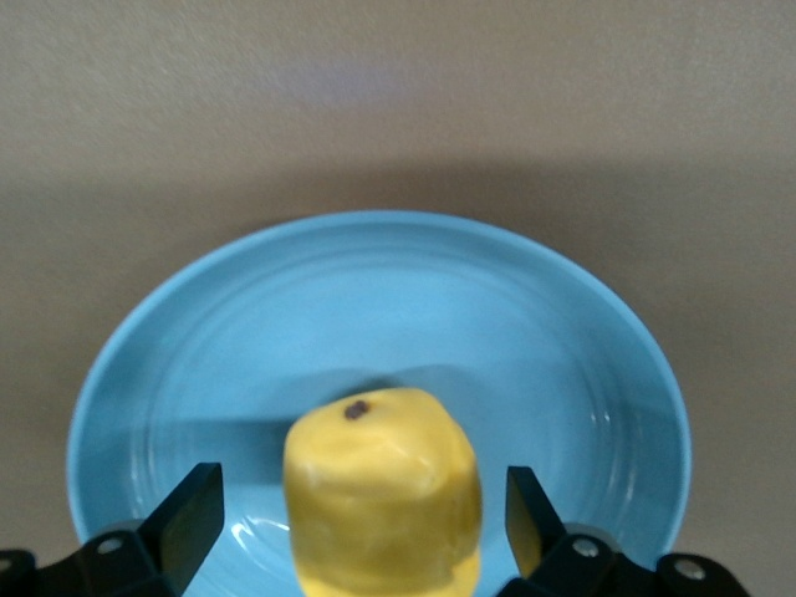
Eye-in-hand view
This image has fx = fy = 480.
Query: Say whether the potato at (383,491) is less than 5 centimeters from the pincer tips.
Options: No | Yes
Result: Yes
